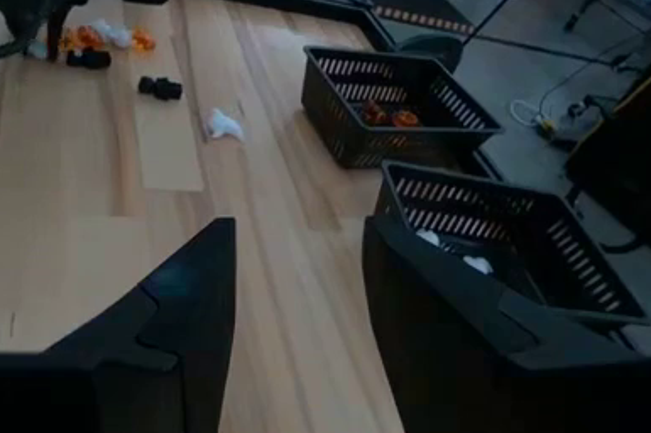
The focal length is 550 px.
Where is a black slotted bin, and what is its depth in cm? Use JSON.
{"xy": [350, 78], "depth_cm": 50.7}
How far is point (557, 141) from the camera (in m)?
2.503
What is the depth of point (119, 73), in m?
0.450
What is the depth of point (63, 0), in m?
0.365
